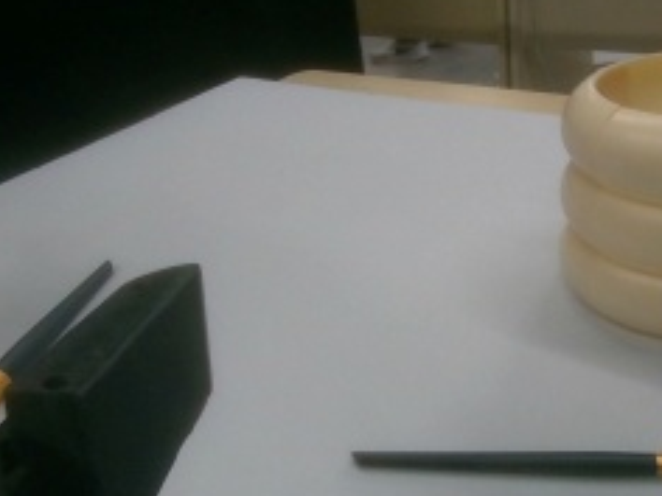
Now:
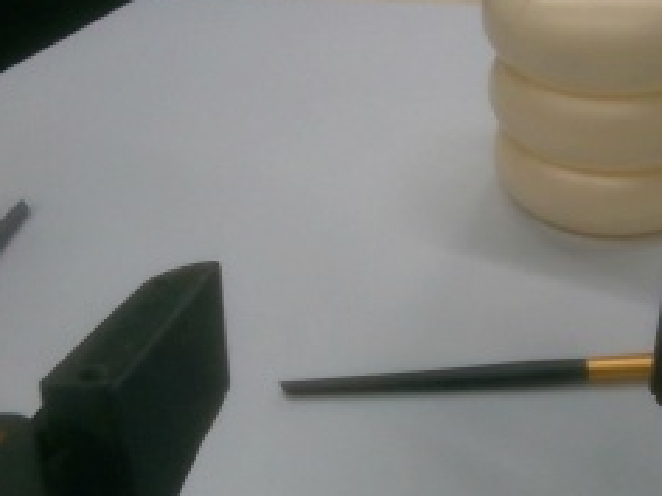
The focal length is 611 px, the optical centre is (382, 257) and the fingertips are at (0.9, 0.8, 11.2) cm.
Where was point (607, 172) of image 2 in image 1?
out of view
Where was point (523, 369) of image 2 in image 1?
[591, 459]
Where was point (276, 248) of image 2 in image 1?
[345, 324]
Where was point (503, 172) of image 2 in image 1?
[569, 270]
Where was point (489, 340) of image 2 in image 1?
[555, 429]
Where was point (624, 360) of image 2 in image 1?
out of view
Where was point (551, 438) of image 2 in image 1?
out of view
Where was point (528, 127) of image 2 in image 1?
[598, 230]
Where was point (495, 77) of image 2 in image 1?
[567, 182]
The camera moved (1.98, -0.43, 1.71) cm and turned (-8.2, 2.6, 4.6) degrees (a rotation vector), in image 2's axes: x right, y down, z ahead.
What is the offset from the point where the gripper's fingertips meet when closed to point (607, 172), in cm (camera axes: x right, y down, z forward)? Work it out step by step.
Match in image 1: out of view, so can't triangulate
Estimated depth: about 22.8 cm
Right of the camera = (x - centre x) * depth / focal length = (607 - 382) * 22.8 / 611 = 8.4 cm
Down from the camera = (y - centre y) * depth / focal length = (172 - 257) * 22.8 / 611 = -3.2 cm
Offset = (right, down, depth) - fingertips = (8.4, -3.2, 22.8) - (0.9, 0.8, 11.2) = (7.5, -4.0, 11.6) cm
Between the fingers? no
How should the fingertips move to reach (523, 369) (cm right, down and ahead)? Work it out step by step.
Match in image 1: (591, 459)
Lens distortion: small
Corrected for the turn = (591, 459) rotated by (8.2, -2.6, -4.6) degrees = (565, 348)
Disparity in x = 565 - 523 = 42 px
Pixels from centre = 565 - 382 = 183 px
Depth = (focal length * move right - pixels from centre * move ahead) / disparity = (611 * 1.98 - 183 * 1.71) / 42 = (1209.78 - 312.93) / 42 = 896.85 / 42 = 21.4 cm
Right of the camera = (x - centre x) * depth / focal length = (523 - 382) * 21.4 / 611 = 4.9 cm
Down from the camera = (y - centre y) * depth / focal length = (369 - 257) * 21.4 / 611 = 3.9 cm
Offset = (right, down, depth) - fingertips = (4.9, 3.9, 21.4) - (0.9, 0.8, 11.2) = (4.0, 3.1, 10.2) cm
Between the fingers? no
